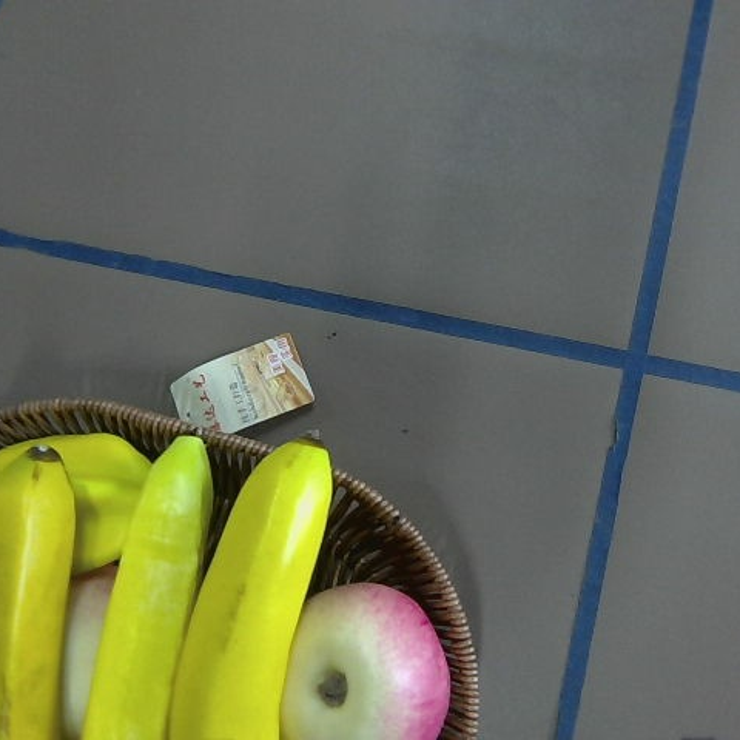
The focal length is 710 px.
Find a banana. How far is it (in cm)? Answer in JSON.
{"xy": [253, 589], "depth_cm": 27.4}
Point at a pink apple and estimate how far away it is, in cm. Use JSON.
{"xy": [366, 674], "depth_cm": 28.2}
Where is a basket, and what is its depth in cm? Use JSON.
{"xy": [373, 543], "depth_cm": 34.6}
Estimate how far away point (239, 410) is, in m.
0.37
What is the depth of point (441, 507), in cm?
37.1
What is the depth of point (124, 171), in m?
0.40
